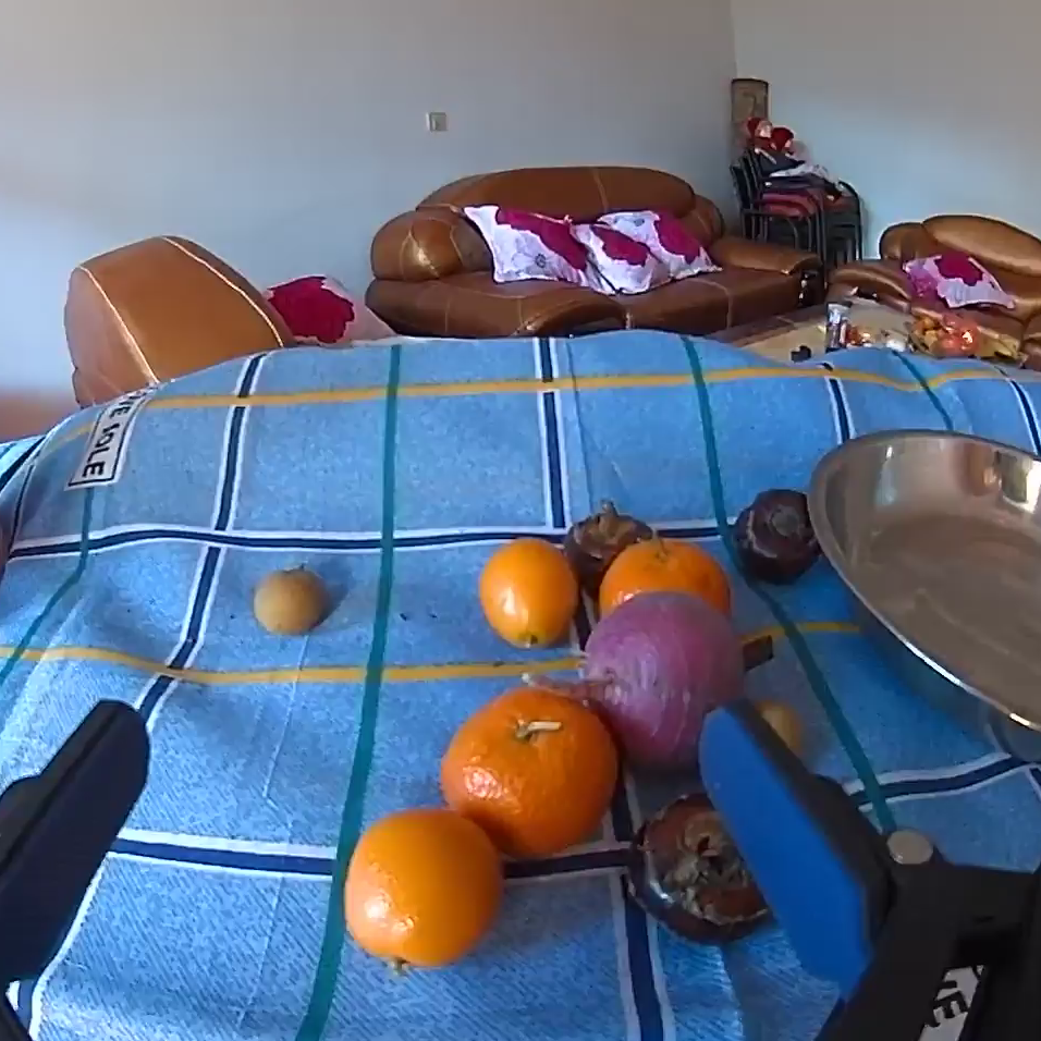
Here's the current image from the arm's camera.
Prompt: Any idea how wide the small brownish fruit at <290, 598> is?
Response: 3.0 centimeters

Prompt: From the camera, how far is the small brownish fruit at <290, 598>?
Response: 25.2 centimeters

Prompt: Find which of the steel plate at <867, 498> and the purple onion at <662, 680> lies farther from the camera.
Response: the steel plate

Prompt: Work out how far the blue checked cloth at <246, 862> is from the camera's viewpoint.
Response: 16.7 centimeters

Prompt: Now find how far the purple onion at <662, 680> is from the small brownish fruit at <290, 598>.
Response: 14.4 centimeters

